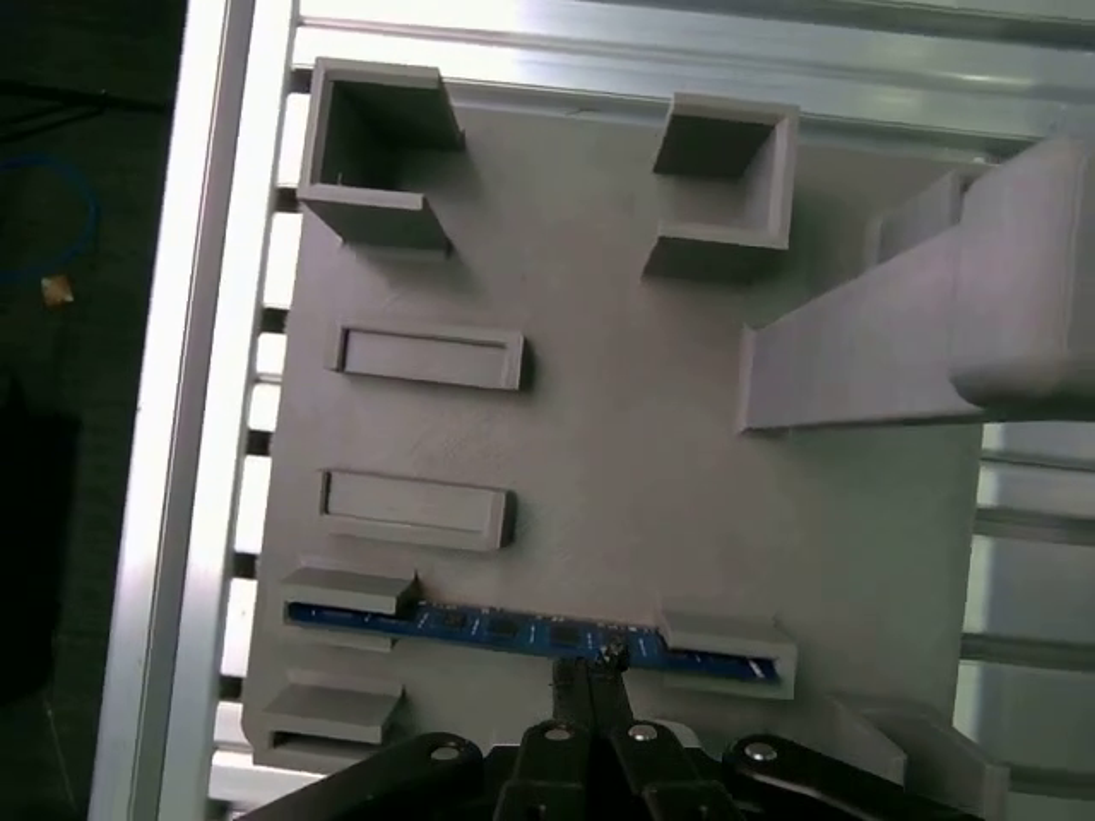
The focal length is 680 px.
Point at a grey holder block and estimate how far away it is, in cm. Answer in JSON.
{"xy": [724, 166], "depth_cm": 20.0}
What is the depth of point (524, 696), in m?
0.206
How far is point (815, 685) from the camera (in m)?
0.205
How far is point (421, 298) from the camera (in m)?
0.210
